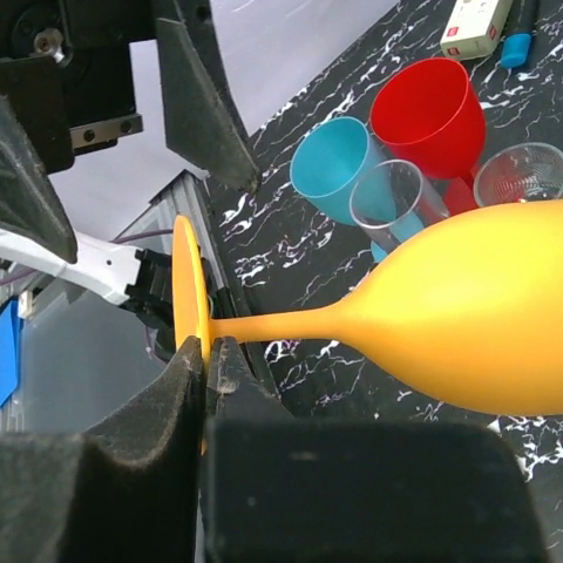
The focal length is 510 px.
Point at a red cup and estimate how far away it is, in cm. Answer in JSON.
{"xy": [426, 117], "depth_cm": 46.4}
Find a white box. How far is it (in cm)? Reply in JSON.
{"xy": [470, 35], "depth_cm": 57.4}
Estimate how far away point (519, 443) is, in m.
0.419
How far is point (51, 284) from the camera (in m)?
1.089
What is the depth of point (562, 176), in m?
0.381
